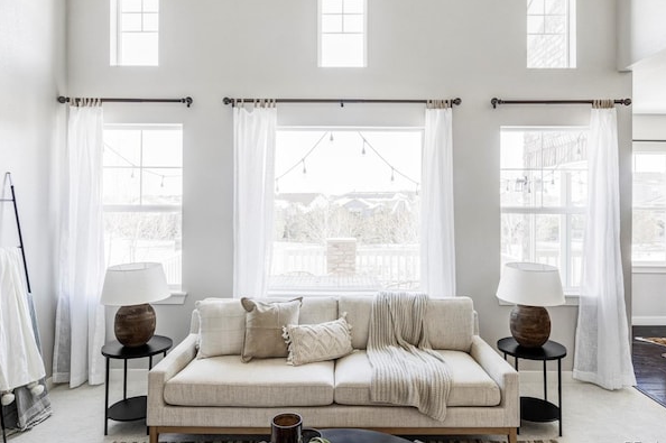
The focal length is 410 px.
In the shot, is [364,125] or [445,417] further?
[364,125]

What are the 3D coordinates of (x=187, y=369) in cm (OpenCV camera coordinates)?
(-91, 93, 261)

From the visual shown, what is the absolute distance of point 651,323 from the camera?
197 inches

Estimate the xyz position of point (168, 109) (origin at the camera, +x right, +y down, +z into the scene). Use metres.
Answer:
(-1.42, -0.97, 3.56)

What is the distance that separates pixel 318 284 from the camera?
3732mm

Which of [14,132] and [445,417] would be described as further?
[14,132]

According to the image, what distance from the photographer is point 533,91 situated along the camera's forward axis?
351cm

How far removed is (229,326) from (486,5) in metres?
3.35

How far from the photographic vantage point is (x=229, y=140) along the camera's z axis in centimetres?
356

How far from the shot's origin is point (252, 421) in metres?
2.42

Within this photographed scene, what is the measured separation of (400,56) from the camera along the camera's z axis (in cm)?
352

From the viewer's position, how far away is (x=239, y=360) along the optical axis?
2.75 metres

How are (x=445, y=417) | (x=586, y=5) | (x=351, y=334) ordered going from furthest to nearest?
1. (x=586, y=5)
2. (x=351, y=334)
3. (x=445, y=417)

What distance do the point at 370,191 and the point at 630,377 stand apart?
8.65 feet

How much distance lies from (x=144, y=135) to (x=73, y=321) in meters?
1.67

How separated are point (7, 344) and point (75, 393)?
864 millimetres

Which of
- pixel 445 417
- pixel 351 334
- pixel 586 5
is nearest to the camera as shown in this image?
pixel 445 417

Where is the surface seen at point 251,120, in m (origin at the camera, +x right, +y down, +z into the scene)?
(-0.69, -0.85, 3.46)

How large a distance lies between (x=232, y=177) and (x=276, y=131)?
1.80ft

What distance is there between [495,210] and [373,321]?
147 cm

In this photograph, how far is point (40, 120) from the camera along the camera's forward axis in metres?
3.31

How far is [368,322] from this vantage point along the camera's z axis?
3005mm

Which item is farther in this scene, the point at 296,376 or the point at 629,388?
the point at 629,388
